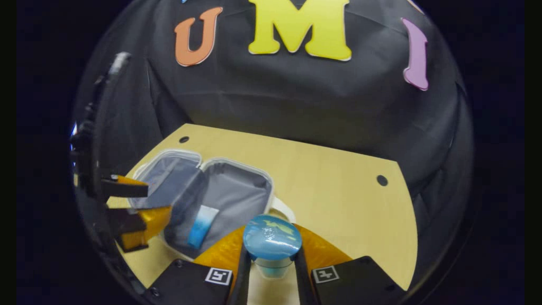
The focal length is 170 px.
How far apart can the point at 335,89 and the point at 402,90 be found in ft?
0.80

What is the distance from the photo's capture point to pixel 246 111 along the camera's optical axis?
657mm

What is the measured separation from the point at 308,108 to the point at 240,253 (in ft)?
1.83

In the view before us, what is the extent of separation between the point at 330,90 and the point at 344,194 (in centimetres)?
37.3

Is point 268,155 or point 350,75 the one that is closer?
point 350,75

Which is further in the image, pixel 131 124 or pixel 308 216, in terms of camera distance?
pixel 131 124

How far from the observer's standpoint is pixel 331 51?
0.41 meters

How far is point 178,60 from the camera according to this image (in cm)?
60.1

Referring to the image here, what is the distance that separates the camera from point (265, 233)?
9.8cm

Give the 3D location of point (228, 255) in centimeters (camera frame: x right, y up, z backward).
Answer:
(-2.7, -7.5, -8.6)

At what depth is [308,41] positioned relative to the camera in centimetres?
41.0

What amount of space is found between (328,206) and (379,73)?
48.3 cm

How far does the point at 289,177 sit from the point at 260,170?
0.10 metres

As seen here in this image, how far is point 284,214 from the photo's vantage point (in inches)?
14.79

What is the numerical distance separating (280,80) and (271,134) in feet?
0.85

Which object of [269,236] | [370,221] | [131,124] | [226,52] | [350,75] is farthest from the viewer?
[131,124]

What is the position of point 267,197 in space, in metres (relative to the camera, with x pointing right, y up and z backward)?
(-0.010, -0.130, -0.408)

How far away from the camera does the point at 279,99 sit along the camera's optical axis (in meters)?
0.58

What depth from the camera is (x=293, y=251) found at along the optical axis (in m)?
0.09

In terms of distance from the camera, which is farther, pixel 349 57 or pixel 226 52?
pixel 226 52

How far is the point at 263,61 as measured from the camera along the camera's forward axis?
50.3 centimetres

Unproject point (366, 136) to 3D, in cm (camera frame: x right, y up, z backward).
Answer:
(35.6, 6.8, -55.1)

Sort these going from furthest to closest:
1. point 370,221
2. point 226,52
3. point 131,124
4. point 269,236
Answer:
1. point 131,124
2. point 226,52
3. point 370,221
4. point 269,236
